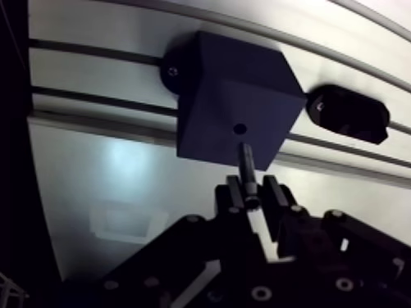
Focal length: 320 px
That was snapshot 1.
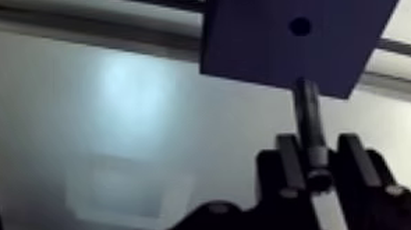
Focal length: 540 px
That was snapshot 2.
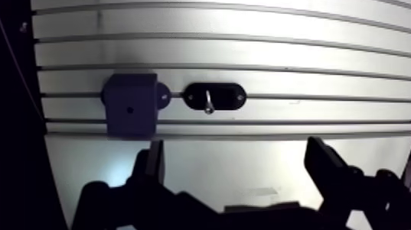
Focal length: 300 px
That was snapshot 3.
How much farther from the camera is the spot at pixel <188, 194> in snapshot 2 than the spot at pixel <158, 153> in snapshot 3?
27.4 cm
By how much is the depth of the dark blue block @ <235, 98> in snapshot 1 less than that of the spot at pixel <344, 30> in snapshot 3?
26.5 cm
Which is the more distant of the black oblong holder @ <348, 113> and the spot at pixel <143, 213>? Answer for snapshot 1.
the spot at pixel <143, 213>
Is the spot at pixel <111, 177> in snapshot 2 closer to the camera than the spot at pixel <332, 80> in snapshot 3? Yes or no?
yes
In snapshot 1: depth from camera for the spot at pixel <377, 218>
43.3 cm
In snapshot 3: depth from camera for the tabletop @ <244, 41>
46.5 cm
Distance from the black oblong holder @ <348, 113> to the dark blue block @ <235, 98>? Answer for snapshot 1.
14.3 cm
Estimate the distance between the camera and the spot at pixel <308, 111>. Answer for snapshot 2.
19.0 cm
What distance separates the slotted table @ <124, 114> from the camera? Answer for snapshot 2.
35.7 cm
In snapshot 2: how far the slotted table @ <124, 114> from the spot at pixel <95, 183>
8.8 cm
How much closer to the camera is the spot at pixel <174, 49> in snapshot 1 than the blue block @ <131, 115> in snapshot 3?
17.8 cm
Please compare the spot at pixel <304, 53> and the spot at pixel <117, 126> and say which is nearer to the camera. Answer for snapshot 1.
the spot at pixel <304, 53>
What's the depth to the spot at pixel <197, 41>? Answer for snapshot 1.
22.5 cm
